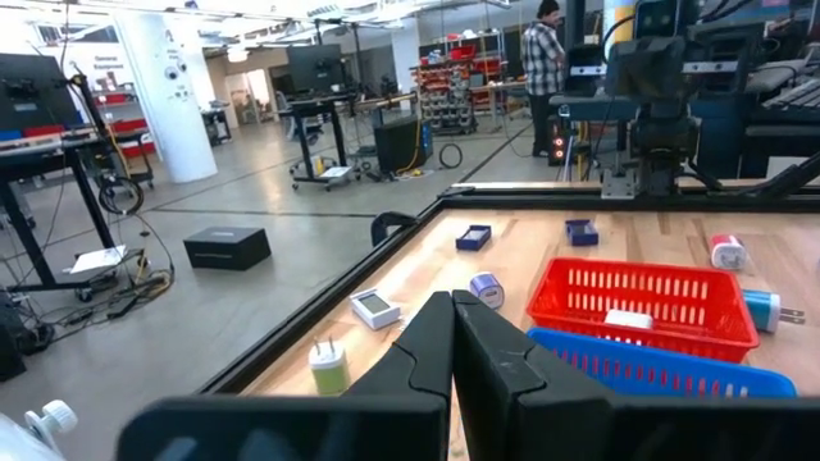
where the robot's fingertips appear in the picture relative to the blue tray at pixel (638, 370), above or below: above
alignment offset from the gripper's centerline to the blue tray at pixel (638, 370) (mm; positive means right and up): [142, -127]
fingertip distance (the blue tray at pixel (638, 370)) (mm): 233
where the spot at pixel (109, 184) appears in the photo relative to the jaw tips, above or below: above
